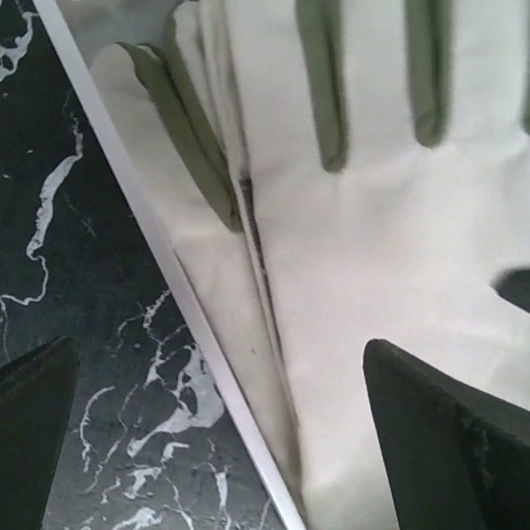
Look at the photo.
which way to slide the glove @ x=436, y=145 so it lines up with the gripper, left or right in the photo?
Left.
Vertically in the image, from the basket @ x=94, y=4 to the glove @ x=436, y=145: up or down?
Down.
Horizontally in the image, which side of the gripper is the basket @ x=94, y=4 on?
Left.
